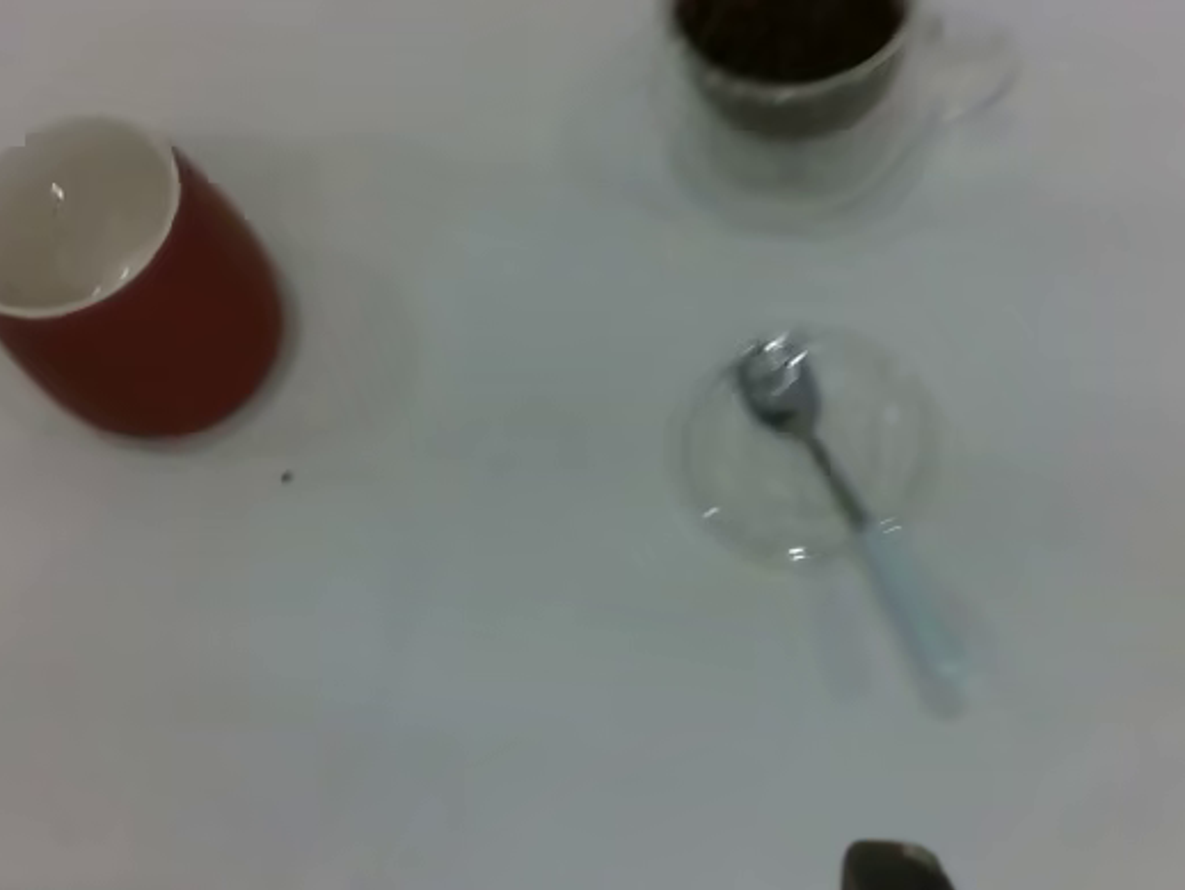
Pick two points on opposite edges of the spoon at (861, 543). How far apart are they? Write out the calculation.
True size ~ 13.4 cm
Opposite edges: (762, 342), (931, 682)
Size in the image = sqrt((931 - 762)**2 + (682 - 342)**2) = 380 px
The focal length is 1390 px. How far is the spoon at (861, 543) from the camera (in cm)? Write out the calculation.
Distance = focal length * true size / size in the image = 1390 * 13.4 / 380 = 49.0 cm
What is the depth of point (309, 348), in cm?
51.5
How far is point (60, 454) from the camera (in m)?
0.515
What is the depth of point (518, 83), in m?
0.544
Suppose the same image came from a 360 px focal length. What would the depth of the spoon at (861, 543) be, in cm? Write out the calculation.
Distance = focal length * true size / size in the image = 360 * 13.4 / 380 = 12.7 cm
